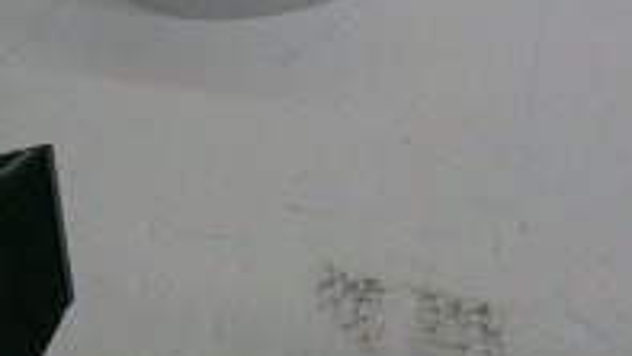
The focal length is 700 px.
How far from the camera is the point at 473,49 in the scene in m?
0.245

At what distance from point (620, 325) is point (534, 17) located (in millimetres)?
124

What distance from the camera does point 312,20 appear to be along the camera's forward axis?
267mm

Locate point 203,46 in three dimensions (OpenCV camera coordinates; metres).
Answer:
(-0.043, -0.051, 0.265)

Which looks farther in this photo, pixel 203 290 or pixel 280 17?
pixel 280 17

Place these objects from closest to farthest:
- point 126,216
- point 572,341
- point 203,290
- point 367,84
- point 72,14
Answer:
point 572,341, point 203,290, point 126,216, point 367,84, point 72,14

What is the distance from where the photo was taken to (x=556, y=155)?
20.9cm

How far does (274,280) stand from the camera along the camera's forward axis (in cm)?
19.3

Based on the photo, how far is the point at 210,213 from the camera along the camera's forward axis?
0.212 m

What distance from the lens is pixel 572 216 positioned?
194mm

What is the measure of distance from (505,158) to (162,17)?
151 millimetres

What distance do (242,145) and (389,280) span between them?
70 millimetres

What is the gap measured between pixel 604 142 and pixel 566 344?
7.0 centimetres

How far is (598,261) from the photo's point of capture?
0.184 m

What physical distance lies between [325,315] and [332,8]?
134mm

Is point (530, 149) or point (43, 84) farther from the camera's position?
point (43, 84)

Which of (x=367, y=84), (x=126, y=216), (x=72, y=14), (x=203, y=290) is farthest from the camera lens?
(x=72, y=14)

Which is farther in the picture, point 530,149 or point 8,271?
point 530,149

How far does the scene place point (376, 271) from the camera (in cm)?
19.1

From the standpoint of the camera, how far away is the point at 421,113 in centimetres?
22.7

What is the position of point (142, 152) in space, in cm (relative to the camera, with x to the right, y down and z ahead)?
(-5.8, -0.9, 23.3)

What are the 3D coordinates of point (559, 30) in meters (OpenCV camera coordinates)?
(0.087, -0.053, 0.245)

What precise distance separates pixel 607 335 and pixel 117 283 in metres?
0.131
